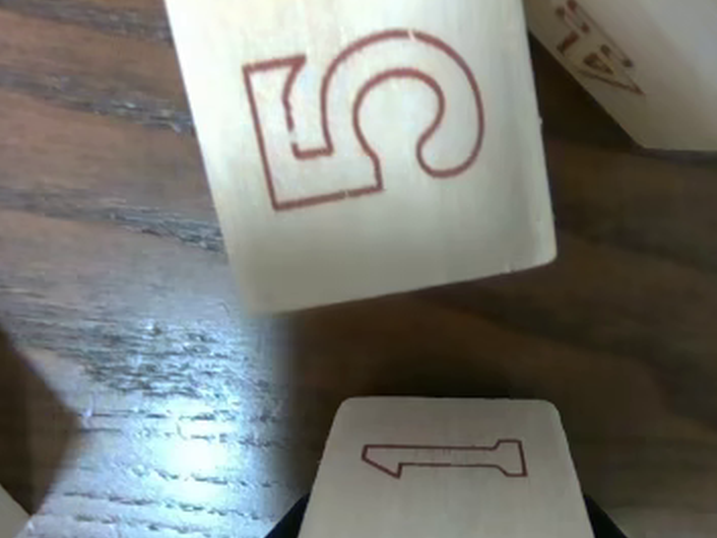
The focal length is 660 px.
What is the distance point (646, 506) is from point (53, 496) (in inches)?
3.43

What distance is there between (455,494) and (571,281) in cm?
3.4

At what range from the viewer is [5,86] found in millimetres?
90

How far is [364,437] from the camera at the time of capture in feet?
0.269

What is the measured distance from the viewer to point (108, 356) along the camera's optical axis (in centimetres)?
9.5

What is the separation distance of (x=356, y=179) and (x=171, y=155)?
4.1cm

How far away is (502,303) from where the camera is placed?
89mm

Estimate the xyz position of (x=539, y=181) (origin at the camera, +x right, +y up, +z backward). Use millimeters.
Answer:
(16, 8, -56)

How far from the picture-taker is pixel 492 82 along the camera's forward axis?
54 millimetres

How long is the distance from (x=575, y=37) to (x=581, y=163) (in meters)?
0.022

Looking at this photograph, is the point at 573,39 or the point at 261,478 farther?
the point at 261,478

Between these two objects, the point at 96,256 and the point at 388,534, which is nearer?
the point at 388,534

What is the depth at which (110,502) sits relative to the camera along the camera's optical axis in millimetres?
100

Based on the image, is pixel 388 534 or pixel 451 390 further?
pixel 451 390

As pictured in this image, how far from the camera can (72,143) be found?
0.090 metres

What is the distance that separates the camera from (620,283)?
0.087m

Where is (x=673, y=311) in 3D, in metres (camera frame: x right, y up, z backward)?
(0.044, -0.006, -0.087)

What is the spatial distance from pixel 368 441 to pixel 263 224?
0.116ft

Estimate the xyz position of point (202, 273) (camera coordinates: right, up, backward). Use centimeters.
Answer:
(-2.1, -0.1, -9.2)

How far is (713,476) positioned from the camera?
0.297 ft
